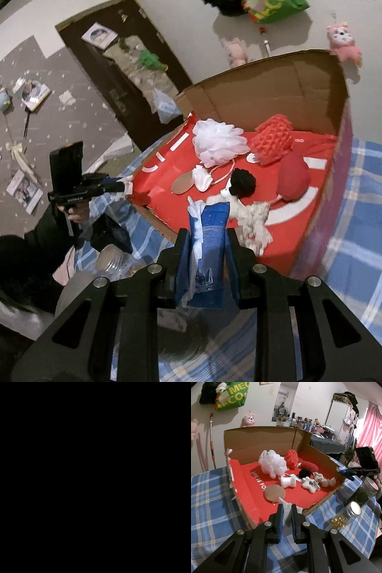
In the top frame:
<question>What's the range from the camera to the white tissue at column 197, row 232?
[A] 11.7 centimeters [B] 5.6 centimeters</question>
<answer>[A]</answer>
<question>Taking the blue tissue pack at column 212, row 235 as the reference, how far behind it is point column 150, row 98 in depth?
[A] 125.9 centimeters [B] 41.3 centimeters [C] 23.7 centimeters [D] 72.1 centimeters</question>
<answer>[A]</answer>
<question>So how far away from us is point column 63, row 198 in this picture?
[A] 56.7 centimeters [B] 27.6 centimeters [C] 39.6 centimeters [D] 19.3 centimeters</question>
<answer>[B]</answer>
